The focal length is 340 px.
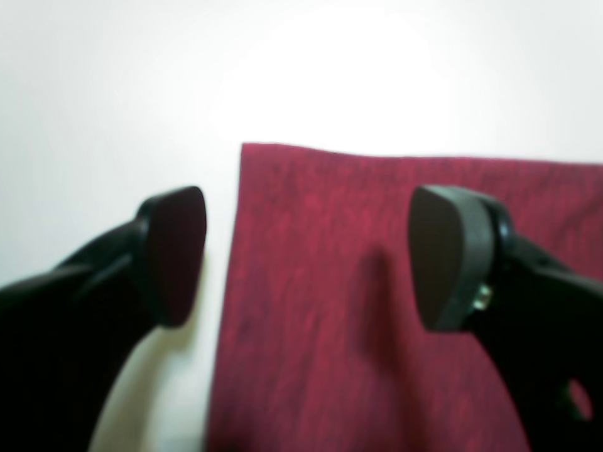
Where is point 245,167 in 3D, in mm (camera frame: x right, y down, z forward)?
(-27, -28, 165)

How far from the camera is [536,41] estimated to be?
17.1 centimetres

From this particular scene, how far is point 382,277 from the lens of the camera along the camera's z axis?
0.511 feet

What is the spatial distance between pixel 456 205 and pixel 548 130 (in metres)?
0.133

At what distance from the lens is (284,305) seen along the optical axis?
0.155m

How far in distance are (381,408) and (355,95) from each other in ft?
0.482

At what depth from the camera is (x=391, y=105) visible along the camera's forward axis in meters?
0.168

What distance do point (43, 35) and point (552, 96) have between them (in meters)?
0.261

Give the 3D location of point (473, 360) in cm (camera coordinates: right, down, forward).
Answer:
(7.8, 6.1, 15.1)

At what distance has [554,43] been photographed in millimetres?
171

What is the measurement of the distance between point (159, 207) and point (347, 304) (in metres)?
0.099

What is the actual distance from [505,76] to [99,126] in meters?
0.204

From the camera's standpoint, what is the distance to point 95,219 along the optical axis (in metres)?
0.163

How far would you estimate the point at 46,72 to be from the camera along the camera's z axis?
0.575ft

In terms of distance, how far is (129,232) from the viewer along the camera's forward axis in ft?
0.243

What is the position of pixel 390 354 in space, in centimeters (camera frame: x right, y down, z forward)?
(4.0, 5.8, 15.1)

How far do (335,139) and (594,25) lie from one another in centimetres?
14.9

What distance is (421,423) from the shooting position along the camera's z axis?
5.82 inches
